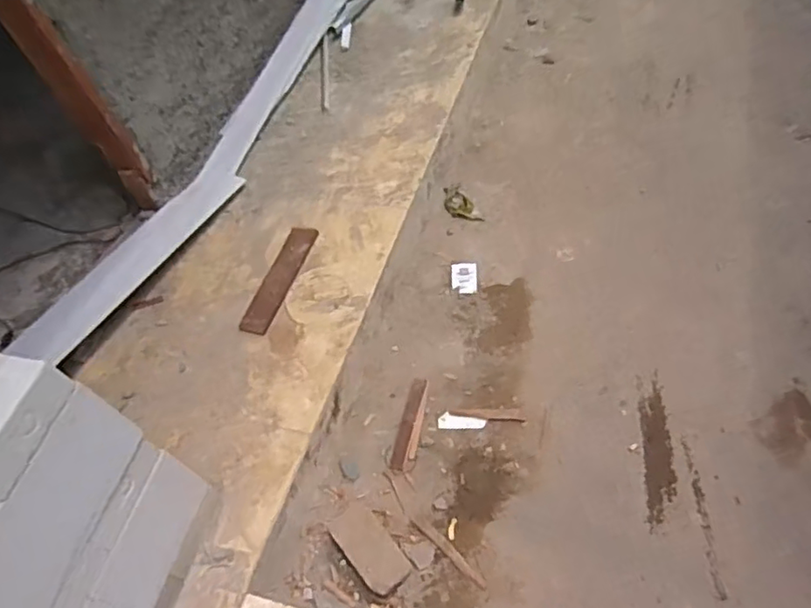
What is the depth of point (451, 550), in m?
1.454
